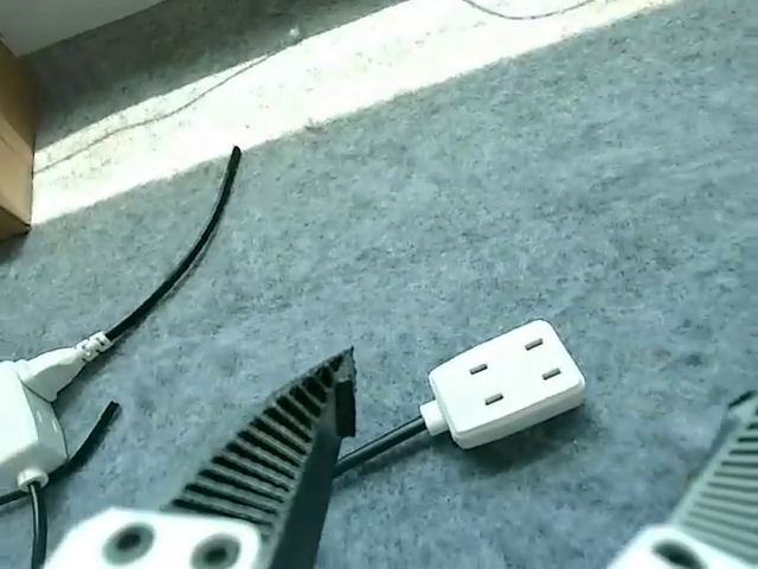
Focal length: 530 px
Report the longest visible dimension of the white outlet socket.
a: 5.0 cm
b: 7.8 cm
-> a
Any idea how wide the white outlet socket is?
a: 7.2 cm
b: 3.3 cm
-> b
